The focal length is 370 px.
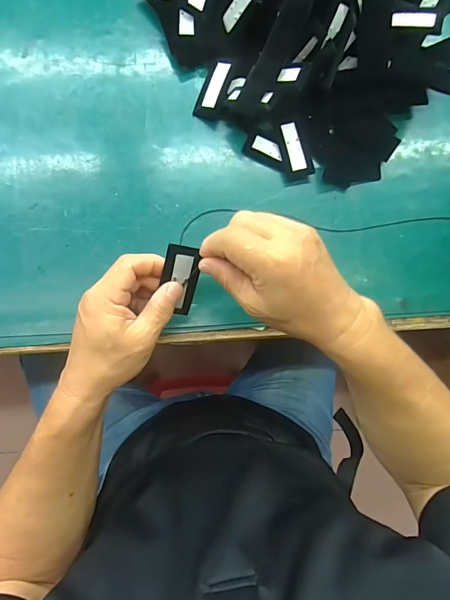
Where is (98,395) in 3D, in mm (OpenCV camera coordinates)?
(-105, 80, 307)

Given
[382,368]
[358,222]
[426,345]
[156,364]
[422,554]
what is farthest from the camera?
[156,364]

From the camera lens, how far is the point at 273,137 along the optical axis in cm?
42.7

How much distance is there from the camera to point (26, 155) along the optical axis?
40.8 cm

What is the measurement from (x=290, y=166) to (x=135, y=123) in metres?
0.18

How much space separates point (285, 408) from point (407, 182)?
1.217 ft

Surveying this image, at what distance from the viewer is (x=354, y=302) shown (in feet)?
0.97

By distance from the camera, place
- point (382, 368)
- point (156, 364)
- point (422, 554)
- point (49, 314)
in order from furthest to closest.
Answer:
point (156, 364)
point (49, 314)
point (382, 368)
point (422, 554)

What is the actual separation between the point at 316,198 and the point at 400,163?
114mm

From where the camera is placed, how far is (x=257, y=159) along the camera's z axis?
43.0cm

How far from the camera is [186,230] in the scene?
0.41m

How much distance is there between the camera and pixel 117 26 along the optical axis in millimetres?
438

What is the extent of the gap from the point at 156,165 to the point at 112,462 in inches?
15.49

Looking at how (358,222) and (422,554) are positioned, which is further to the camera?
(358,222)

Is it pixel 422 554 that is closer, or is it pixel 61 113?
pixel 422 554

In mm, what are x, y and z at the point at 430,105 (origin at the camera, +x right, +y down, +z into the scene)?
(253, -239, 455)

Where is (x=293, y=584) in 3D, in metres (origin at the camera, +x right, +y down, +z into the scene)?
(0.040, 0.164, 0.214)

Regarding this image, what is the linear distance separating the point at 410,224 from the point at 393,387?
223 millimetres

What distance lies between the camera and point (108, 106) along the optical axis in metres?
0.42

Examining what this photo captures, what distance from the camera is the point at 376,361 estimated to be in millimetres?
294

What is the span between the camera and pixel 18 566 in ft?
1.00

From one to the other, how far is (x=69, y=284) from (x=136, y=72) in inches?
10.28
